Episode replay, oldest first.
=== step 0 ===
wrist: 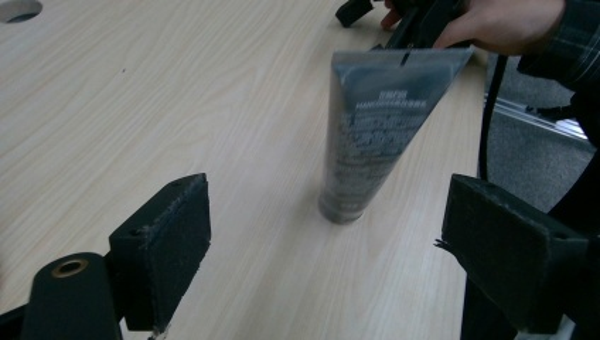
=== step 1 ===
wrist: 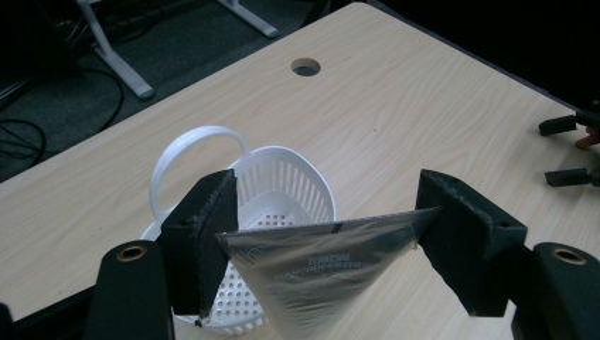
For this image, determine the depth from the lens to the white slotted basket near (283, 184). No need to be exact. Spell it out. thirty-three centimetres
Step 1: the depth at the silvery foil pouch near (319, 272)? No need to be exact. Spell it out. eight centimetres
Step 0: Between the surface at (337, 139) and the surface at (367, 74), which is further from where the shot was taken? the surface at (337, 139)
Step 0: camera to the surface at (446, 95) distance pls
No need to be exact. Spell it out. thirty-three centimetres
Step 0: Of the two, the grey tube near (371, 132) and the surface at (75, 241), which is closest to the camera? the grey tube near (371, 132)
